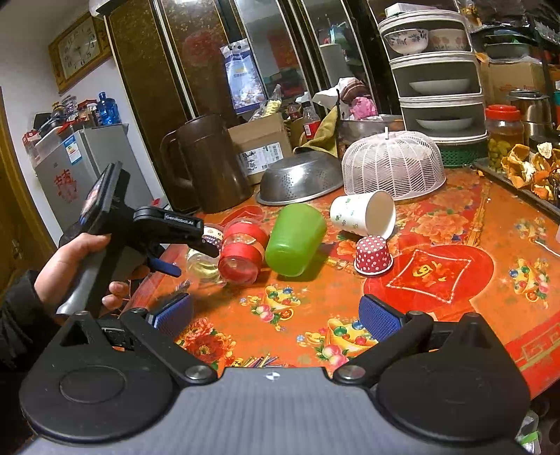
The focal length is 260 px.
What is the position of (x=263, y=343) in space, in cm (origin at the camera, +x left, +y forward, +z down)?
(1.3, 26.2, 11.8)

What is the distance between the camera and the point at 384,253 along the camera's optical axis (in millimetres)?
287

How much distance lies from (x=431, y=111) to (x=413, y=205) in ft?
0.938

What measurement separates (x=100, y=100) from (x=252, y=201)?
5.613 ft

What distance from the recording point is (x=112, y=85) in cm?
145.8

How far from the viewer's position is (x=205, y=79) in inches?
42.82

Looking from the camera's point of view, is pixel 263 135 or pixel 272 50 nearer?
pixel 263 135

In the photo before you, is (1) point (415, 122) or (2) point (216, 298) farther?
(1) point (415, 122)

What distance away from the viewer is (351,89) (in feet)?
2.167

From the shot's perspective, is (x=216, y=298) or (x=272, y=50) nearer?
(x=216, y=298)

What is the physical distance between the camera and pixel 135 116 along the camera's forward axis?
1.149 meters

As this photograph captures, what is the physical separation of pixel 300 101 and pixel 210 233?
39.71 inches

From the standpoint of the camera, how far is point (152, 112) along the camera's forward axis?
1147 mm

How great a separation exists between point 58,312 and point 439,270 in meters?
0.407

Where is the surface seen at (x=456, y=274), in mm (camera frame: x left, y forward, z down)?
(-208, 245, 48)

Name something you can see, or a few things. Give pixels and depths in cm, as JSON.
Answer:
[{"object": "paper cup", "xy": [364, 214], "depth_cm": 31.7}, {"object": "green cup", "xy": [296, 240], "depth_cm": 32.1}, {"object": "red dotted small cup", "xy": [373, 254], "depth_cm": 28.6}]

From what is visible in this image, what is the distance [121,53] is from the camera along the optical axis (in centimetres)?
97.3

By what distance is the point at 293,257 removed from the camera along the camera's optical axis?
317mm
